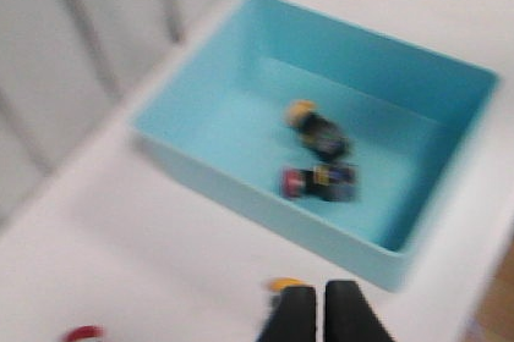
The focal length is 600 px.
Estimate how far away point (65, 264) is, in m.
0.643
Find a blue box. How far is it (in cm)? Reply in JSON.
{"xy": [406, 101], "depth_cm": 71.2}
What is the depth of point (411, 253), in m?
0.519
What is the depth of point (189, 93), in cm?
65.2
